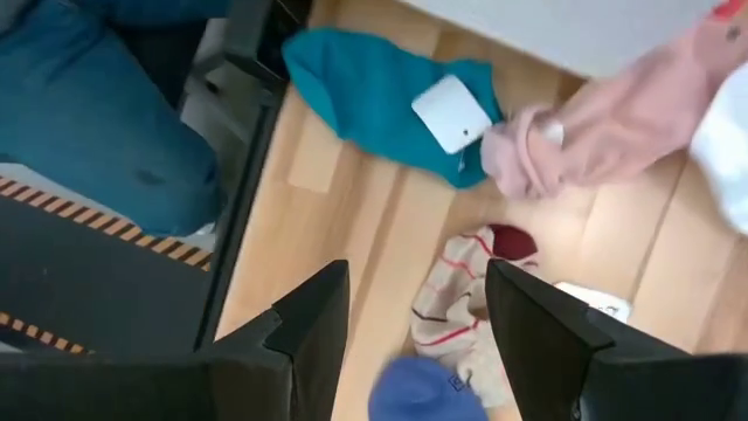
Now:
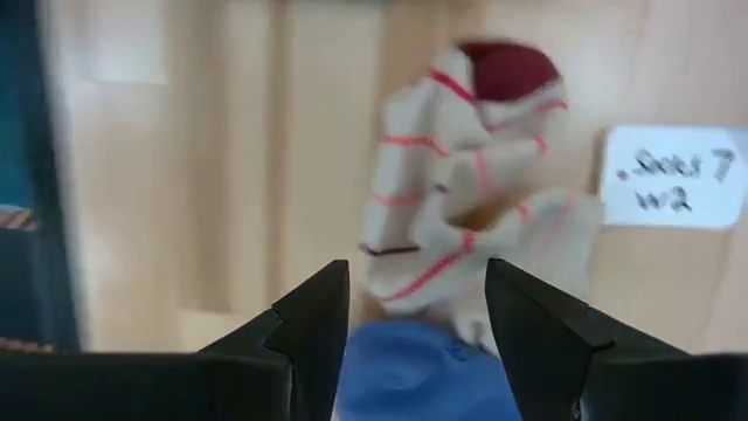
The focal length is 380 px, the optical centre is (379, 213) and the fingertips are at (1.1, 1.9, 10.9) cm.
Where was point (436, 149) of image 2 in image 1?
[469, 273]
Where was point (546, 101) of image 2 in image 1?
[528, 260]
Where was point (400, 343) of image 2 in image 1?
[423, 372]
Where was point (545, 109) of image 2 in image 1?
[526, 266]
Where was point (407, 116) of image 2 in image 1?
[458, 254]
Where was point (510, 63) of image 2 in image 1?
[513, 241]
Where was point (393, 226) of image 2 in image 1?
[437, 305]
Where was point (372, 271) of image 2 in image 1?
[418, 327]
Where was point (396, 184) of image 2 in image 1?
[444, 284]
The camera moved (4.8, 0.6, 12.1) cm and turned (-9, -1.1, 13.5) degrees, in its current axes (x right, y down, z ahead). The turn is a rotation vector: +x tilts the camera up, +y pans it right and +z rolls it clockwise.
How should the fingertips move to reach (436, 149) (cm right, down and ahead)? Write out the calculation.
In image 1: (469, 273)
Lens distortion: small
Without the rotation = (469, 273) rotated by (9, 1.1, -13.5) degrees = (480, 190)
Shift in x = 480 - 436 = 44 px
Pixels from centre = 480 - 379 = 101 px
Depth = (focal length * move right - pixels from centre * move ahead) / shift = (380 * 4.8 - 101 * 12.1) / 44 = (1824 - 1222.1) / 44 = 601.9 / 44 = 13.7 cm
Right of the camera = (x - centre x) * depth / focal length = (436 - 379) * 13.7 / 380 = 2.1 cm
Down from the camera = (y - centre y) * depth / focal length = (149 - 213) * 13.7 / 380 = -2.3 cm
From the fingertips = (right, down, depth) - fingertips = (2.1, -2.3, 13.7) - (1.1, 1.9, 10.9) = (1.0, -4.2, 2.8) cm
Between the fingers? no
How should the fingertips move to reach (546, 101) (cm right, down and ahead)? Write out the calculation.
In image 1: (528, 260)
Lens distortion: small
Without the rotation = (528, 260) rotated by (9, 1.1, -13.5) degrees = (536, 164)
Shift in y = 164 - 101 = 63 px
Pixels from centre = 164 - 213 = -49 px
Depth = (focal length * move down - pixels from centre * move ahead) / shift = (380 * 0.6 - (-49) * 12.1) / 63 = (228 - (-592.9)) / 63 = 820.9 / 63 = 13.0 cm
Right of the camera = (x - centre x) * depth / focal length = (546 - 379) * 13.0 / 380 = 5.7 cm
Down from the camera = (y - centre y) * depth / focal length = (101 - 213) * 13.0 / 380 = -3.8 cm
From the fingertips = (right, down, depth) - fingertips = (5.7, -3.8, 13.0) - (1.1, 1.9, 10.9) = (4.6, -5.7, 2.1) cm
Between the fingers? no
